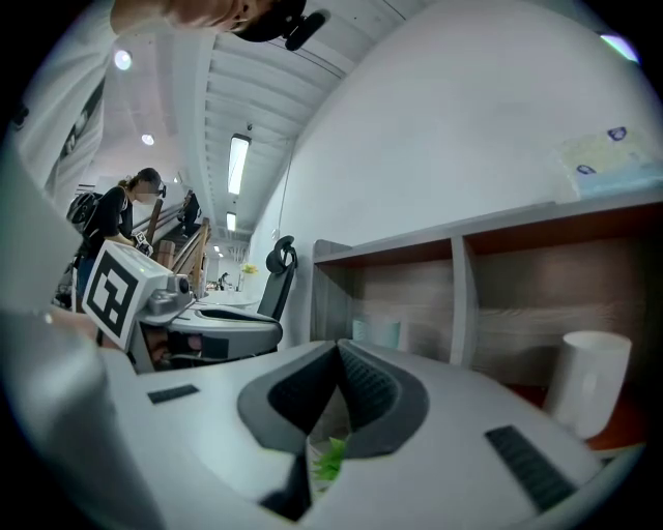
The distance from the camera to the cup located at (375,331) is 21.4 cm.
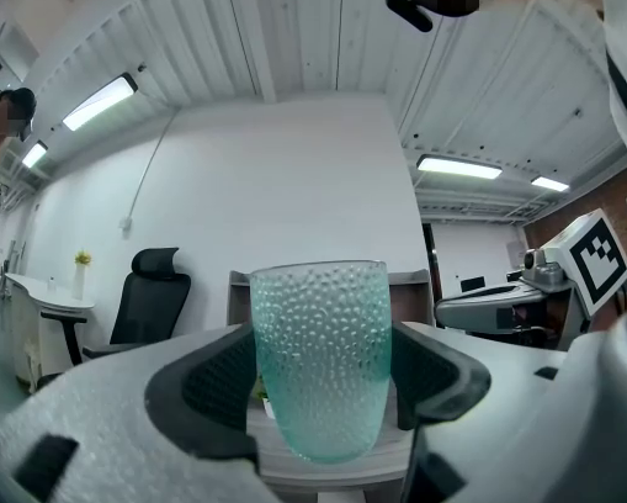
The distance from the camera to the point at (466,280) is 299.7 cm.
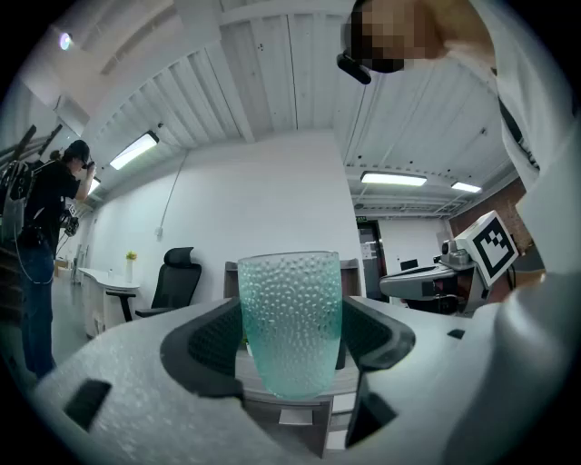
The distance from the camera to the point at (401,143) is 147.4 cm.
